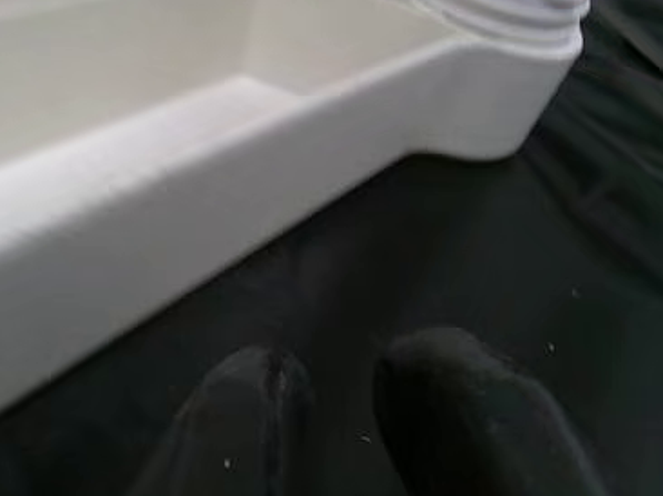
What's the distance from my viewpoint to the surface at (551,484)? The camera is 6.3 cm from the surface at (551,484).
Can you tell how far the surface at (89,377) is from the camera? I'd estimate 13.3 cm.
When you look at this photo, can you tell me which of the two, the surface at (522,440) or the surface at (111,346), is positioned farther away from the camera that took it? My answer is the surface at (111,346).
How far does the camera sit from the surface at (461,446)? Around 7.3 cm.
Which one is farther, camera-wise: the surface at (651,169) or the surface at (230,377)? That would be the surface at (651,169).
